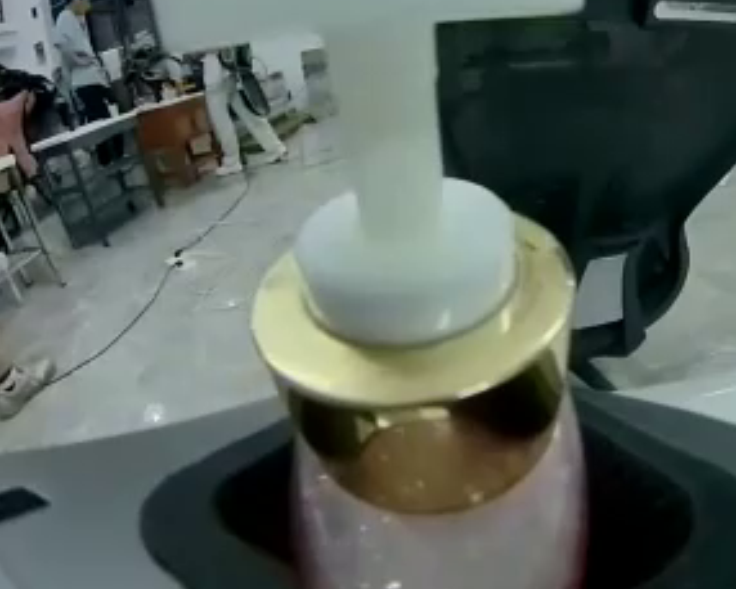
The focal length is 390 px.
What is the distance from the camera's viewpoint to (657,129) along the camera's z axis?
0.307 m

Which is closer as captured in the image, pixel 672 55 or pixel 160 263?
pixel 672 55

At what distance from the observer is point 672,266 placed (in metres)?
0.534

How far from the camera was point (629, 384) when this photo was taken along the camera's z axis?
2.954ft

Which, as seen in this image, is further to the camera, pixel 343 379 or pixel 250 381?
pixel 250 381

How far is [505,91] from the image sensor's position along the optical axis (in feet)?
0.987

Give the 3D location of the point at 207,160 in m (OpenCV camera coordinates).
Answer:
(-1.570, -1.208, 3.536)

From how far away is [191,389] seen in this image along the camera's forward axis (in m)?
1.292

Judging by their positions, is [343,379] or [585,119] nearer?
[343,379]

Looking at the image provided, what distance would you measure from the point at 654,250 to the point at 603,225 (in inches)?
5.13

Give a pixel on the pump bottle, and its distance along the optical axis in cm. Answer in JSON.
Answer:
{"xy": [431, 538], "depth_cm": 6.0}

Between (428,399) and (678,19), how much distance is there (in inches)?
13.26

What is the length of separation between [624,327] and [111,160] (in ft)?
11.391

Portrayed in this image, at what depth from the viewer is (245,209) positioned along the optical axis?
2.535m

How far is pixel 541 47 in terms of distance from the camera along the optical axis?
0.832ft

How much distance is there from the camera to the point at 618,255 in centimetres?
46.0

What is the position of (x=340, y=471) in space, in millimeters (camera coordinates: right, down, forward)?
(-5, 27, 60)

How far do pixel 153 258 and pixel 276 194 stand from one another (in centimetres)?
91.9
